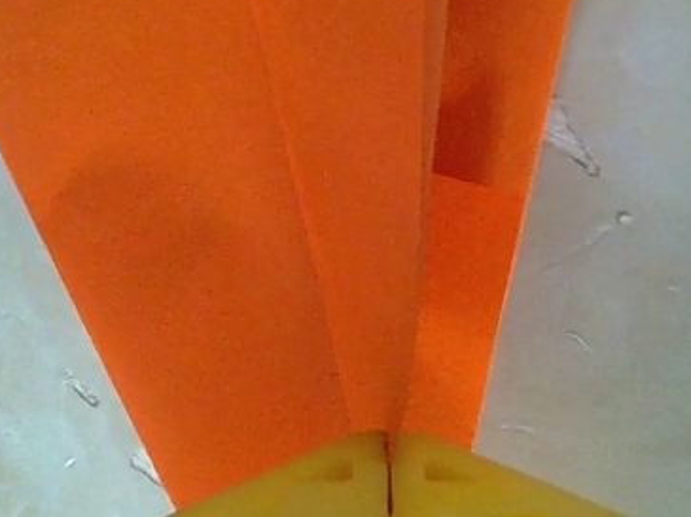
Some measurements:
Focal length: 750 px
Query: up or down in the cam view to aim at the orange paper located at column 231, row 36
Return JSON.
Result: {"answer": "up"}
Query: The orange paper located at column 231, row 36, left or right of the fingertips, and how much (cm)? Return JSON. Count right as positive.
Result: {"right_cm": -2.4}
Query: How far is the orange paper located at column 231, row 36 beyond where the jaws currently end, along the gripper axis (cm)? Return JSON.
Result: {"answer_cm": 4.9}
